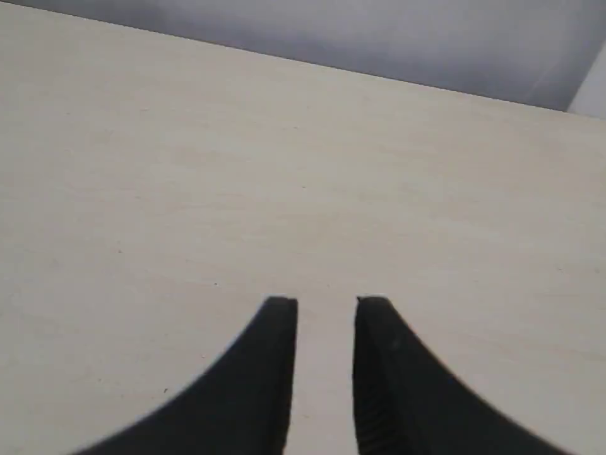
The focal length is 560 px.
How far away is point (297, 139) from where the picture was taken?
0.52m

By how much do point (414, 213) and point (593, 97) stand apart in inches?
14.89

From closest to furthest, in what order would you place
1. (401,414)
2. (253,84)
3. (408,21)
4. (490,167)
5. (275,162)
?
(401,414) < (275,162) < (490,167) < (253,84) < (408,21)

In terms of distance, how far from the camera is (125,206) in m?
0.40

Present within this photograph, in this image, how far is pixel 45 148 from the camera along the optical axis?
44.1 cm

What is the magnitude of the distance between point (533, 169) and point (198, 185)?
33.0cm

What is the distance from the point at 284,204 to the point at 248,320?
12.3cm

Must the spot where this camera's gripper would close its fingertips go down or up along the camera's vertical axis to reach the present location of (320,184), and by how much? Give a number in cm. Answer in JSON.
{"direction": "up", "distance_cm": 5.9}

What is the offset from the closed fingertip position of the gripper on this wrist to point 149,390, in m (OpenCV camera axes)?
(-0.082, 0.058, 0.167)

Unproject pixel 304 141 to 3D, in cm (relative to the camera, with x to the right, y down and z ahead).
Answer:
(0.1, -7.9, 51.9)

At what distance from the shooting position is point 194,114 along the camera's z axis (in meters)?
0.52

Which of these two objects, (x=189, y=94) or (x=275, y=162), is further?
(x=189, y=94)

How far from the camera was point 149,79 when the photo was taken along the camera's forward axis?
0.56 meters

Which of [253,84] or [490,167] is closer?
[490,167]

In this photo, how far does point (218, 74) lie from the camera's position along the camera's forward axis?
60.2cm

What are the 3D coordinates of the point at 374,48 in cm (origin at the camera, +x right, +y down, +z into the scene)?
(8.7, -22.0, 69.0)

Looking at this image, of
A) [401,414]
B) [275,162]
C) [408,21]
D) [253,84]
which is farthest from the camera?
[408,21]

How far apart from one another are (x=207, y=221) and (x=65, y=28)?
1.200 feet

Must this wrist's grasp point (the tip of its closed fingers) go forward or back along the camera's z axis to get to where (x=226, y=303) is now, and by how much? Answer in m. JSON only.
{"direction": "forward", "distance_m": 0.222}

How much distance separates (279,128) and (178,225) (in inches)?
6.96

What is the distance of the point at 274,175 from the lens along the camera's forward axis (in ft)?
1.52

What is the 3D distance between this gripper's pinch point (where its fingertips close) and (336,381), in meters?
0.20

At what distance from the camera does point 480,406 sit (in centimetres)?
7.6

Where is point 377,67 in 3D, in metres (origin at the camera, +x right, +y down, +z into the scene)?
(0.094, -0.201, 0.705)

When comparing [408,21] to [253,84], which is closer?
[253,84]

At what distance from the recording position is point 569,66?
67.8 cm

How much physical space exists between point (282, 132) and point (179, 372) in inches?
11.09
